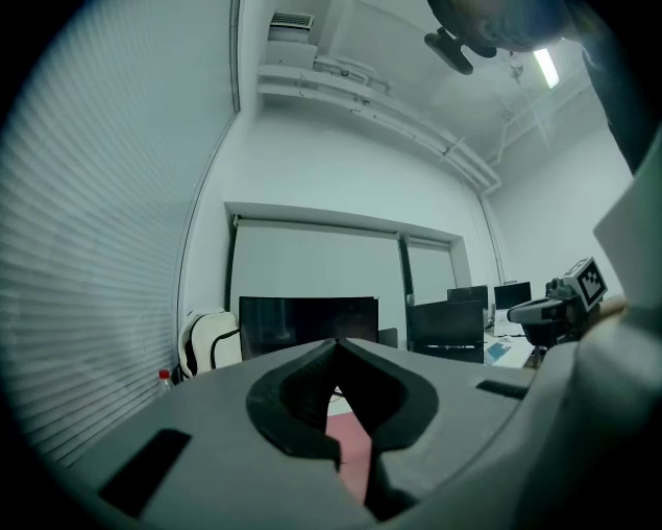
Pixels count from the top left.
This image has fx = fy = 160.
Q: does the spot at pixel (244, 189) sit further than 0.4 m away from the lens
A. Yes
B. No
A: A
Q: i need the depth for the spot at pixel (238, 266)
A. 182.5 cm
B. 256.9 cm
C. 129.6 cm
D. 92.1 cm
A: D
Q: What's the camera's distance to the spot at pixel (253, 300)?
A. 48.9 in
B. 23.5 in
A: B
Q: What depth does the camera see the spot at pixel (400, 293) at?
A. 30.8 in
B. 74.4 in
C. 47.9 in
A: C
